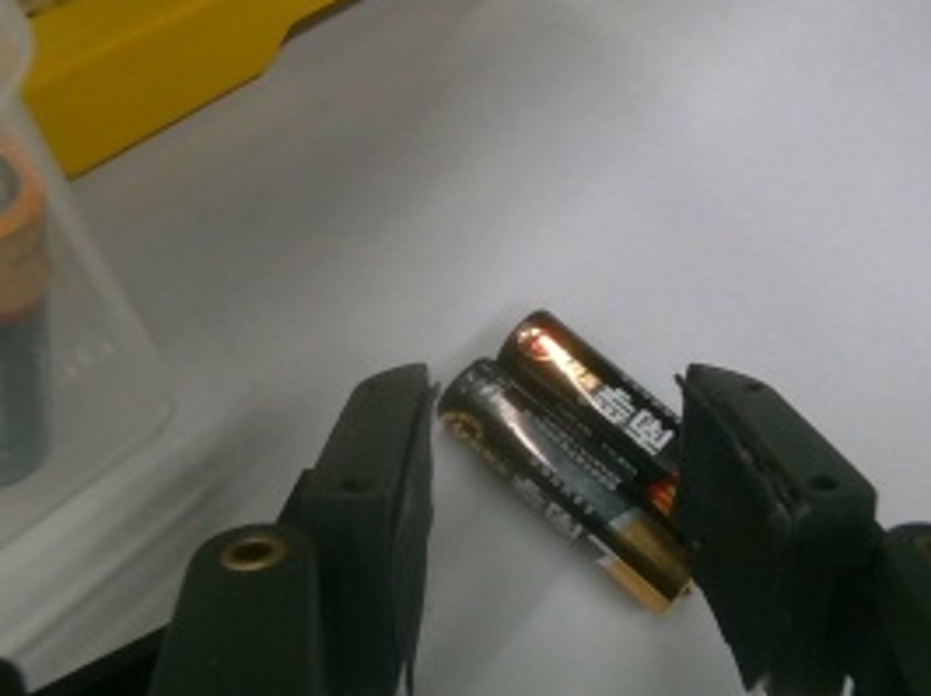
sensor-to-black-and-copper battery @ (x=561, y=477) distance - 12.0 centimeters
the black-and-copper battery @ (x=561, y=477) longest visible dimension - 4.8 centimeters
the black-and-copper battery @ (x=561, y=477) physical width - 1.2 centimeters
